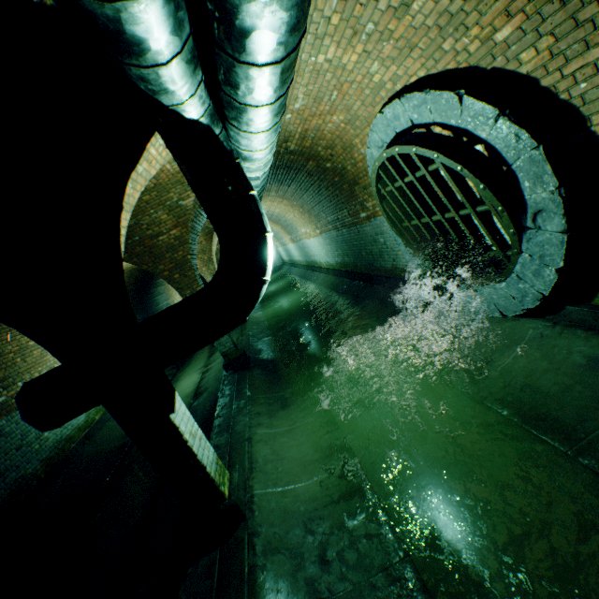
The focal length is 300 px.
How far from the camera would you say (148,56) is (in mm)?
1784

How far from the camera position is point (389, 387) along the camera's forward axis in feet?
16.3

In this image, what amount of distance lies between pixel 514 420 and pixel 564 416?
428 millimetres

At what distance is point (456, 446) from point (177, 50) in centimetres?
436

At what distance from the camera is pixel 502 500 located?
8.82 ft

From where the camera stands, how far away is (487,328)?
4543 mm

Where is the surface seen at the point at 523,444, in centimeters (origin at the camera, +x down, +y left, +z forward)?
(147, -228, 305)

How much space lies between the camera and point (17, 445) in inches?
262

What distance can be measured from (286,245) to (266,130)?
20.6 metres

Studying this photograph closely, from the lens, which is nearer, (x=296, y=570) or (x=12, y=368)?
(x=296, y=570)

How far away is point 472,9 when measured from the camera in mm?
2555

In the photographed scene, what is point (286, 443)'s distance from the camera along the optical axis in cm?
450

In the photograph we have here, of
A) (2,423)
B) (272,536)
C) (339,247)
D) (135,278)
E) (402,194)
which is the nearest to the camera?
(272,536)

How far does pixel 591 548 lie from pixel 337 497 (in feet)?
6.88

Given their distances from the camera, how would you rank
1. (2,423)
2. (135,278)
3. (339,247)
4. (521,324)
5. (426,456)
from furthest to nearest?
(135,278), (339,247), (2,423), (521,324), (426,456)

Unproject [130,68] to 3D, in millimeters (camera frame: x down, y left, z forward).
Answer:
(-1460, 1069, 1896)

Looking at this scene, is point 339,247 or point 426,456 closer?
point 426,456

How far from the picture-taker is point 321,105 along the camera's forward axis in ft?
15.3

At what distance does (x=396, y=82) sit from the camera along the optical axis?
3.70 meters

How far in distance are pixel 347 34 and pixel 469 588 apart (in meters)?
5.16

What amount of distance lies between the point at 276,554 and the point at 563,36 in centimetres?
502

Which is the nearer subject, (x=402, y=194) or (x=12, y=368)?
(x=402, y=194)

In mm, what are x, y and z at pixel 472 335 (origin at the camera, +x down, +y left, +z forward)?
(565, -2709, 4699)
